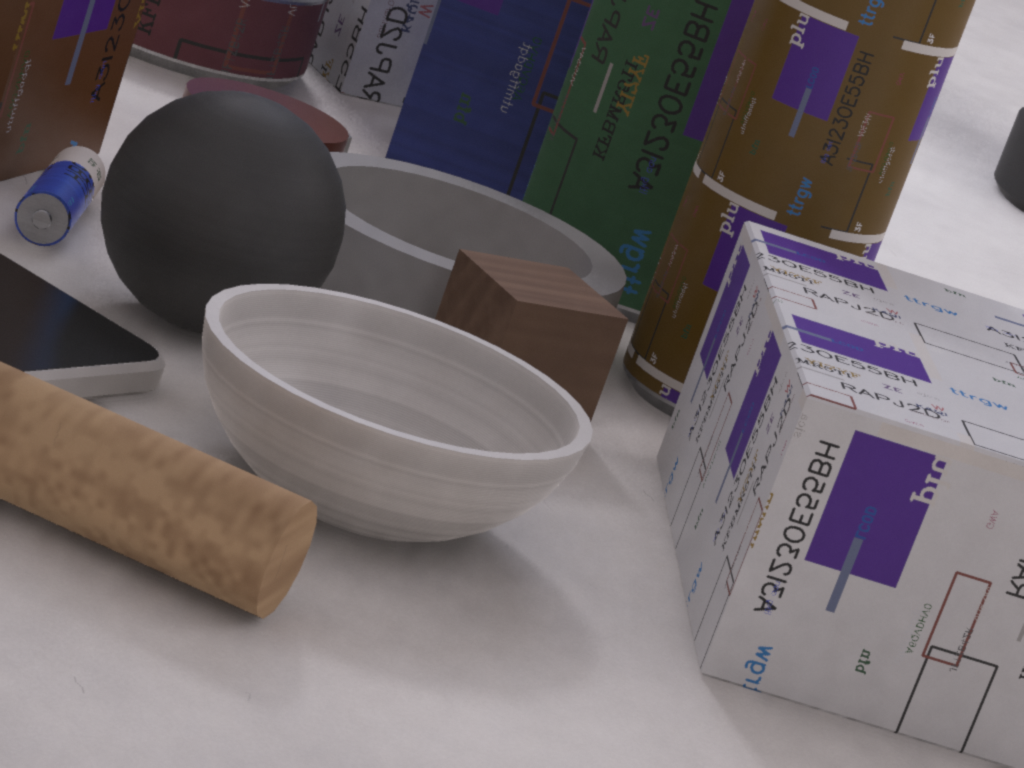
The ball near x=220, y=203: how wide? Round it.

2 in.

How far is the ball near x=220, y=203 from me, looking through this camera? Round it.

29 in.

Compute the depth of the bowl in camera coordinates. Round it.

29 in.

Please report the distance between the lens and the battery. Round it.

31 in.

